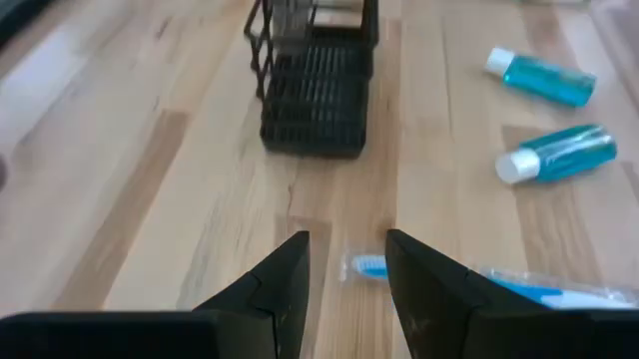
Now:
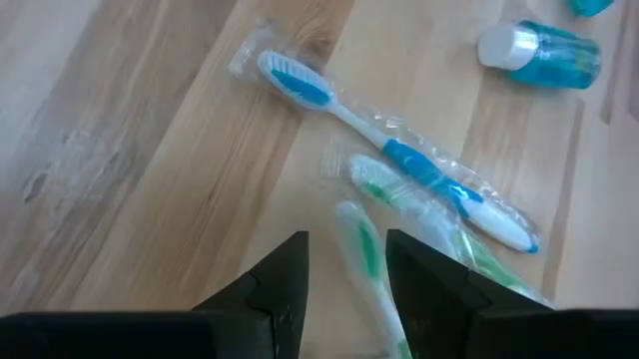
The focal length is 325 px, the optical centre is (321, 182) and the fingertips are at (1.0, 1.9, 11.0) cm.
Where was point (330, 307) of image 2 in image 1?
out of view
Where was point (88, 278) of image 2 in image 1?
out of view
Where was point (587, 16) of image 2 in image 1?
[582, 105]
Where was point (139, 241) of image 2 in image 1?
out of view
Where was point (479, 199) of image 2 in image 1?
[558, 293]
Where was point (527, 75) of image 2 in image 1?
[549, 175]
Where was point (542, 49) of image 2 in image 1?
[547, 156]
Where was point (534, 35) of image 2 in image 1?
[532, 152]
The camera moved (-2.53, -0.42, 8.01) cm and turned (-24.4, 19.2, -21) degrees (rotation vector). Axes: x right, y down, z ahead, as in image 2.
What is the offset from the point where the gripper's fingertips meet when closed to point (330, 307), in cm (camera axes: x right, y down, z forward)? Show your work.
Same point in image 1: out of view, so can't triangulate
Depth by eye ≈ 13.5 cm
Right of the camera = (x - centre x) * depth / focal length = (330 - 321) * 13.5 / 325 = 0.4 cm
Down from the camera = (y - centre y) * depth / focal length = (307 - 182) * 13.5 / 325 = 5.2 cm
Offset = (right, down, depth) - fingertips = (0.4, 5.2, 13.5) - (1.0, 1.9, 11.0) = (-0.6, 3.3, 2.5) cm
Between the fingers? no
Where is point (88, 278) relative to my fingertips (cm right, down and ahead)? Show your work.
Same point in image 1: out of view, so can't triangulate
Depth by eye ≈ 9.9 cm
Right of the camera = (x - centre x) * depth / focal length = (88 - 321) * 9.9 / 325 = -7.1 cm
Down from the camera = (y - centre y) * depth / focal length = (278 - 182) * 9.9 / 325 = 2.9 cm
Offset = (right, down, depth) - fingertips = (-7.1, 2.9, 9.9) - (1.0, 1.9, 11.0) = (-8.1, 1.0, -1.1) cm
Between the fingers? no
